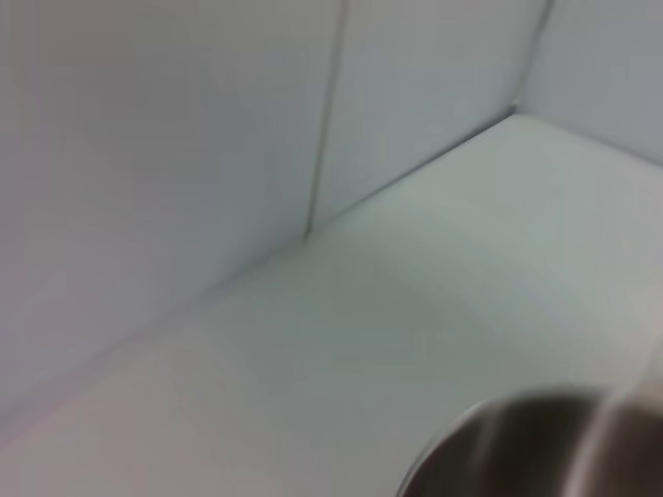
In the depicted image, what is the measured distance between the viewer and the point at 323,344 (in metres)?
0.43

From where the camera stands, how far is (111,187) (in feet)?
1.14

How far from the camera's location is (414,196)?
1.924 feet

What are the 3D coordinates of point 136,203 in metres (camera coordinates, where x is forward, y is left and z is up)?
(0.366, 0.109, 0.028)

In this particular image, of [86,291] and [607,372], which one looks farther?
[607,372]

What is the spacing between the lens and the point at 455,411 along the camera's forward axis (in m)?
0.40

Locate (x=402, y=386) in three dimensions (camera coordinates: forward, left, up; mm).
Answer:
(411, -51, -88)

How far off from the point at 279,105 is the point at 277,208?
0.300 ft

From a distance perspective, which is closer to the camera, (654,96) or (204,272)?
(204,272)

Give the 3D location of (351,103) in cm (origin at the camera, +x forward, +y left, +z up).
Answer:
(48.4, -2.1, 11.4)

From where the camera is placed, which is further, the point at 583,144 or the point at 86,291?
the point at 583,144

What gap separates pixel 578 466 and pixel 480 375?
11.3cm

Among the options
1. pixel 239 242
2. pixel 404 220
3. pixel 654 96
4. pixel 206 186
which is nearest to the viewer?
pixel 206 186

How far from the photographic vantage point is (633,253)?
56.3 cm

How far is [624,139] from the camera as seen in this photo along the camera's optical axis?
73.2cm

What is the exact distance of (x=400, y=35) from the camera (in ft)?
1.60

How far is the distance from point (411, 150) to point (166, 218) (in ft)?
0.97

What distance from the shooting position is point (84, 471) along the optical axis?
34.0 centimetres

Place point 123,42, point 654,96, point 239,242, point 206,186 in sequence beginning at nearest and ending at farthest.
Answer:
point 123,42 → point 206,186 → point 239,242 → point 654,96

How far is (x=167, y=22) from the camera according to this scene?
0.32 meters

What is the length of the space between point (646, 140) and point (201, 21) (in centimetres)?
57.6

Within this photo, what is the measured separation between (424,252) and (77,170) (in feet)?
0.96

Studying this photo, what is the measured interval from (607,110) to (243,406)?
571mm
